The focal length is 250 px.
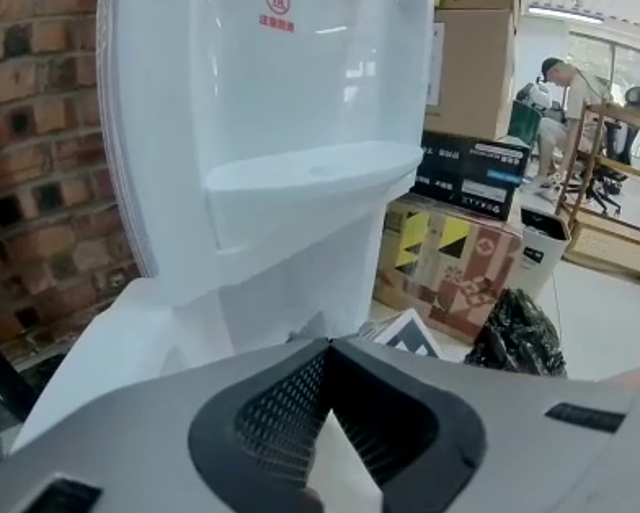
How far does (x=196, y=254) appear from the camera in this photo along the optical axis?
4.40 inches

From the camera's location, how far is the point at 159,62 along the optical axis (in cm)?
6.3

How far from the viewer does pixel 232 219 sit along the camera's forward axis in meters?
0.11

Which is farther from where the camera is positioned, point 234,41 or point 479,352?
point 479,352

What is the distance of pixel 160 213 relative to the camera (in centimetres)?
9.2

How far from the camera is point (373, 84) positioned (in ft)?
0.66

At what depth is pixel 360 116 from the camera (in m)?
0.21

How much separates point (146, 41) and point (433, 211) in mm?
504

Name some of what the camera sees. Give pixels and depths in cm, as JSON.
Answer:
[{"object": "dispenser", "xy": [286, 89], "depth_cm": 13.7}]

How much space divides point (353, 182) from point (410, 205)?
0.40 metres

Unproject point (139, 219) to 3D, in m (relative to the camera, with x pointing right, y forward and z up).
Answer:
(-0.080, 0.095, 0.013)

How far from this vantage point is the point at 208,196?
4.06 inches

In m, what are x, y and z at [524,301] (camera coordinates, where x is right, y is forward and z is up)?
(0.526, 0.533, -0.139)

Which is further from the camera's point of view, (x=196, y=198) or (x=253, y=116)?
(x=253, y=116)

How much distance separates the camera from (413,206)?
0.48 metres

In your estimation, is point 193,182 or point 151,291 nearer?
point 193,182

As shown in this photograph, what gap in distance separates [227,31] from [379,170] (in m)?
0.12
